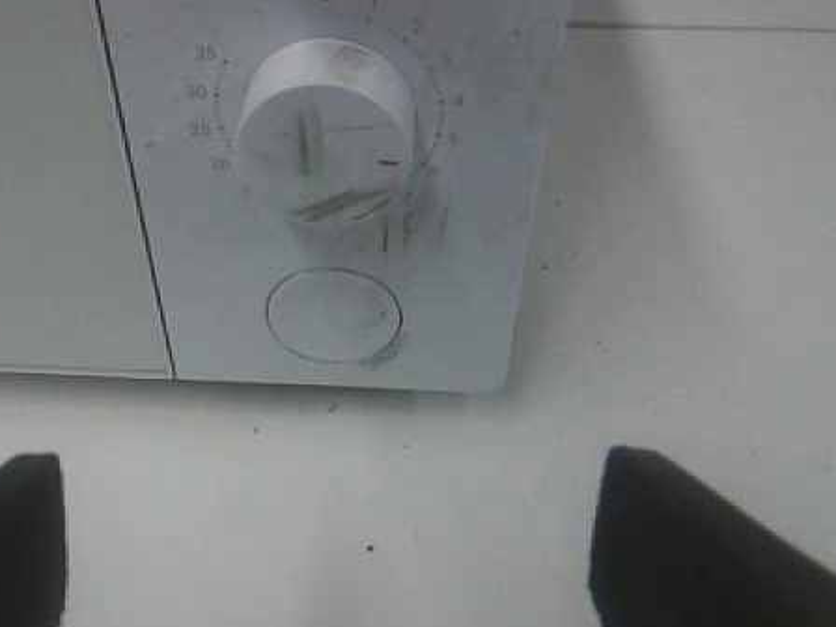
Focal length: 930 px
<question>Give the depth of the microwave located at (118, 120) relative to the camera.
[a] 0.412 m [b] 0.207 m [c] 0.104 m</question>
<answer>b</answer>
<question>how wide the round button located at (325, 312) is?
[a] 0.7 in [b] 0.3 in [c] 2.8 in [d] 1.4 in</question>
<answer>d</answer>
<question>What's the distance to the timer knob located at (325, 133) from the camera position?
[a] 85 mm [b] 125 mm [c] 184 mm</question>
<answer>c</answer>
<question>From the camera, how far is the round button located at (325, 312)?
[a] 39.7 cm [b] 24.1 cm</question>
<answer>b</answer>
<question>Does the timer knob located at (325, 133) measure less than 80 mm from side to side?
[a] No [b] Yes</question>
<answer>b</answer>
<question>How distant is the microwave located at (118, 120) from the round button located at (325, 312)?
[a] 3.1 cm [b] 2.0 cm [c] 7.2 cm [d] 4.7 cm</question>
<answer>c</answer>
